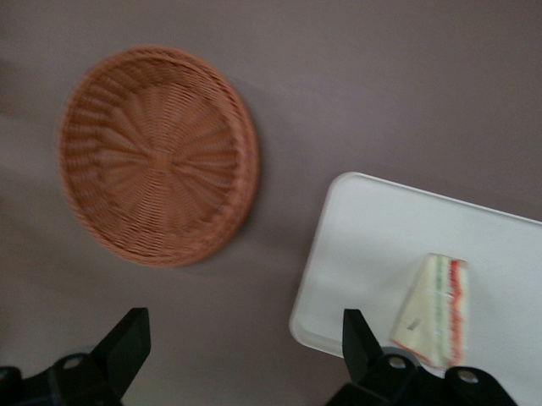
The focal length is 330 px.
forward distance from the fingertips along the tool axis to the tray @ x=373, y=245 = 28.8 centimeters
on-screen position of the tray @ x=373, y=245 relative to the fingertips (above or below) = above
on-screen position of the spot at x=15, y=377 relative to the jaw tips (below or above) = below
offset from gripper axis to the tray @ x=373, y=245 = right: 15.2 centimeters, down: 4.9 centimeters
